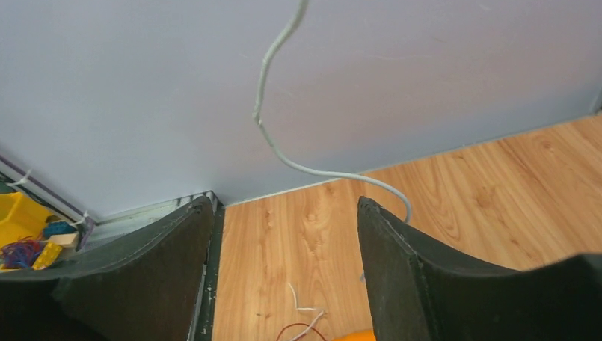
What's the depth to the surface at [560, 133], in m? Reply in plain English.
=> The depth is 0.509 metres.
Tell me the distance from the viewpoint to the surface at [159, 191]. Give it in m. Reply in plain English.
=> 0.650 metres, roughly.
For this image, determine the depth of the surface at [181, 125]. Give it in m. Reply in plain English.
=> 0.532 metres.
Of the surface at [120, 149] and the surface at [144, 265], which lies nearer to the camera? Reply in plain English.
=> Going with the surface at [144, 265].
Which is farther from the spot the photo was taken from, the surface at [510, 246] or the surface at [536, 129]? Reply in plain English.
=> That's the surface at [536, 129].
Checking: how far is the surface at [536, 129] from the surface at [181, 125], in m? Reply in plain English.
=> ~0.586 metres
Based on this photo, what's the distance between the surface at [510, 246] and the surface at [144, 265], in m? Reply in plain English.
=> My estimate is 0.472 metres.
